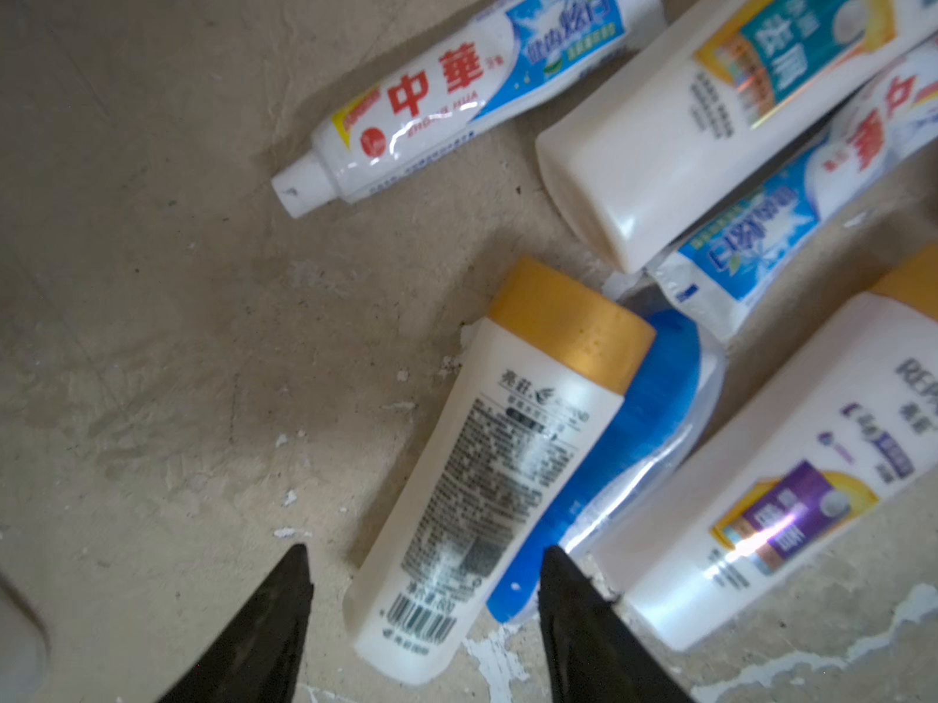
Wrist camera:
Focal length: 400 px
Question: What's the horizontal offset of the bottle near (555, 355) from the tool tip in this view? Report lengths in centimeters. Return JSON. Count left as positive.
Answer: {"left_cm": -3.3}

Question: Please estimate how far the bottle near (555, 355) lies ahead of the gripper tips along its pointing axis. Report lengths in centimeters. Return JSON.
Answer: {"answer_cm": 2.5}

